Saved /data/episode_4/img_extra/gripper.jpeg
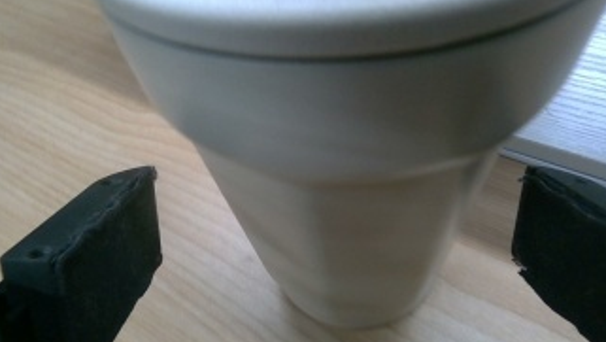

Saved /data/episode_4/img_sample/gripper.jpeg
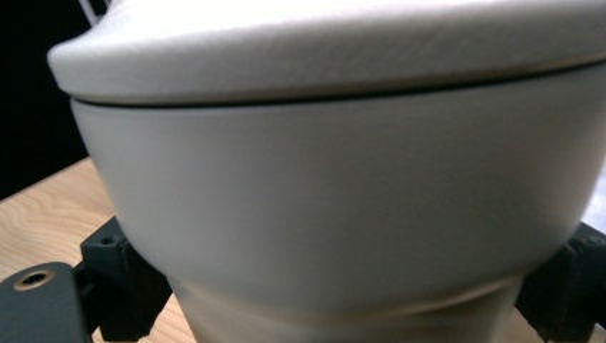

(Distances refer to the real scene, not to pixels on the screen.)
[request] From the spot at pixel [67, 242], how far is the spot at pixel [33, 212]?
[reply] 10.1 centimeters.
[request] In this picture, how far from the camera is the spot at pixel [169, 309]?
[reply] 20.0 centimeters.
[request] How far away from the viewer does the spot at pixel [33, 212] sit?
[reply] 34.0 centimeters.
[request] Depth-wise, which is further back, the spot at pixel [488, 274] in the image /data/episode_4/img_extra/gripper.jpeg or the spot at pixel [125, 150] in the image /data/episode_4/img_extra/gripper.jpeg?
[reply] The spot at pixel [125, 150] in the image /data/episode_4/img_extra/gripper.jpeg.
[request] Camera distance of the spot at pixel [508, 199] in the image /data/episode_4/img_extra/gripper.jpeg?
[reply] 18.2 centimeters.
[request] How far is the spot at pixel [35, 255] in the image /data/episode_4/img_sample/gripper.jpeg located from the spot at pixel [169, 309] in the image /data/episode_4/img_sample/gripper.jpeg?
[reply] 17.0 centimeters.
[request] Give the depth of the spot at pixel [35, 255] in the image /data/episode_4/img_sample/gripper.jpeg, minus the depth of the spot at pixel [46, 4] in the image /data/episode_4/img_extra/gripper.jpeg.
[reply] -7.8 centimeters.
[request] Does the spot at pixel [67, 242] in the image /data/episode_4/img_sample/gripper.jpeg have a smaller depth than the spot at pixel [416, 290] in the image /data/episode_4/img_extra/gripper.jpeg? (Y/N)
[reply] N.
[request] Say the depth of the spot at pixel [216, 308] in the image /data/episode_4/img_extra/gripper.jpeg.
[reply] 16.9 centimeters.
